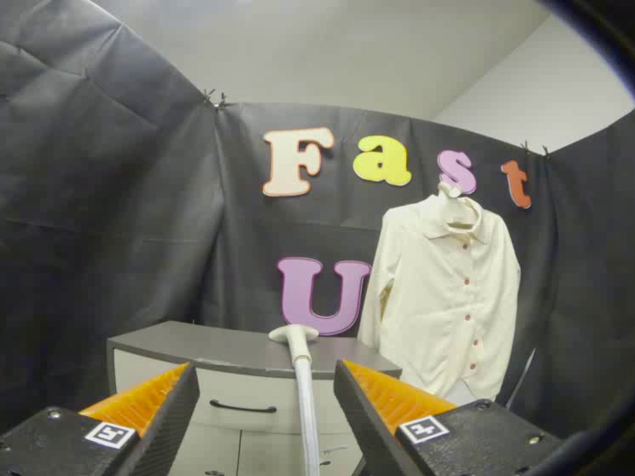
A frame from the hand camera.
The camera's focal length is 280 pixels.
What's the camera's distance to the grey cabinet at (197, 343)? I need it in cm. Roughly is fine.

47 cm

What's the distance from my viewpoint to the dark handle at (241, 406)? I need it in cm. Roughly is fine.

36 cm

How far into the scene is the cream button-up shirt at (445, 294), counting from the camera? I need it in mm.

599 mm

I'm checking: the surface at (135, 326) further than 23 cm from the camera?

yes

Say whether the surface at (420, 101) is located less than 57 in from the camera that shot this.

no

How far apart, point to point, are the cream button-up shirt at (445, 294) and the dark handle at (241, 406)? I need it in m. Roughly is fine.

0.51 m

